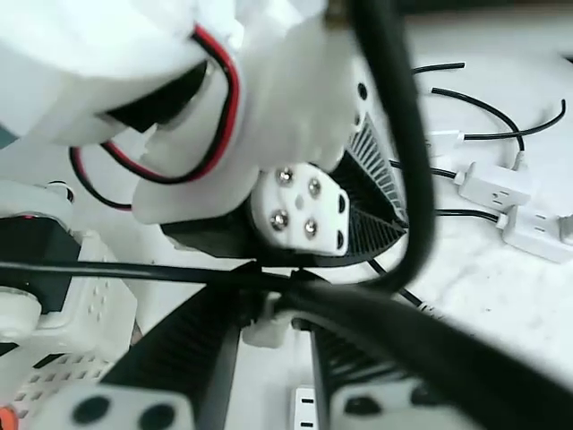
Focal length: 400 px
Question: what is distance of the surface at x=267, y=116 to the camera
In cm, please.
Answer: Close to 8 centimeters.

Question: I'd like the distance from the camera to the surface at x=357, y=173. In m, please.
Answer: Its depth is about 0.14 meters.

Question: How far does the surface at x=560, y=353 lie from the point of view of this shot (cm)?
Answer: 27 centimeters from the camera.

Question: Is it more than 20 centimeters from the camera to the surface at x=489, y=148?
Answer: yes

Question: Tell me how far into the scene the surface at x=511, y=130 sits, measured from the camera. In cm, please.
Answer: I'd say 38 centimeters.

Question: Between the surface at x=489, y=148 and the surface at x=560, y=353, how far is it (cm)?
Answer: ~18 centimeters

